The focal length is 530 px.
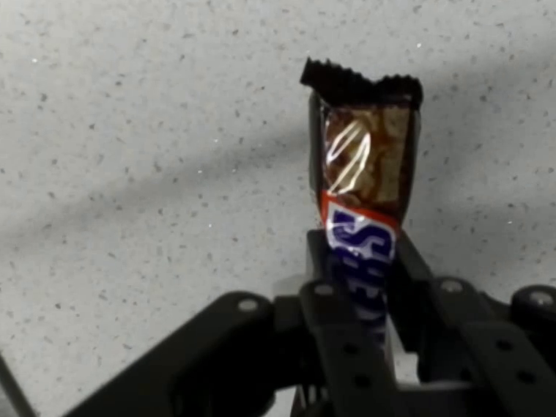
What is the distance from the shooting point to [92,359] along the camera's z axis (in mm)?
255

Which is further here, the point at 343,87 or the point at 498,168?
the point at 498,168

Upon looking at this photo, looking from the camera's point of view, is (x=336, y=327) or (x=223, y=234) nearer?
(x=336, y=327)

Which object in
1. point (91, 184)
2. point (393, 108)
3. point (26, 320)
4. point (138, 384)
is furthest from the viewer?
point (26, 320)

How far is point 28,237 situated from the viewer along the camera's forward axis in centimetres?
23.3

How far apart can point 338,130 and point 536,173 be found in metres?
0.134

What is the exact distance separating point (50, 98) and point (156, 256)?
0.080m

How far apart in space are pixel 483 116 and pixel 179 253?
0.143 meters

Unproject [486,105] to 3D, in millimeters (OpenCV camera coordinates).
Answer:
(86, -43, 225)

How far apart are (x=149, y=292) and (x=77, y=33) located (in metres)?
0.116

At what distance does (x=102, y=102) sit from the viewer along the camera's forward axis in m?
0.215

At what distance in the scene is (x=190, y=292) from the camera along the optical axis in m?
0.246

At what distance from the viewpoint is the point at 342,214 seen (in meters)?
0.149

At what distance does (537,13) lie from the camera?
214 mm

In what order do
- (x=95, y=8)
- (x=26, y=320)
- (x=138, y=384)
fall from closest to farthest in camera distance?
(x=138, y=384)
(x=95, y=8)
(x=26, y=320)

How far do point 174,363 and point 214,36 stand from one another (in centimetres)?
14.6

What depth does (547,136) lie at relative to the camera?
231 millimetres

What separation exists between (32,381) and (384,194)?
20.6cm

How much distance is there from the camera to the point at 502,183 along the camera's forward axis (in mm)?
236

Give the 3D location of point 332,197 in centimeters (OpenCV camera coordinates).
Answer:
(1.5, -0.3, 14.9)

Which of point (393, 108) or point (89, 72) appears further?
point (89, 72)

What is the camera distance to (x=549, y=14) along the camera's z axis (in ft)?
0.701

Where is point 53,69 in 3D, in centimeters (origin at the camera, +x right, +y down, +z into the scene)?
(-8.9, -5.5, 21.0)
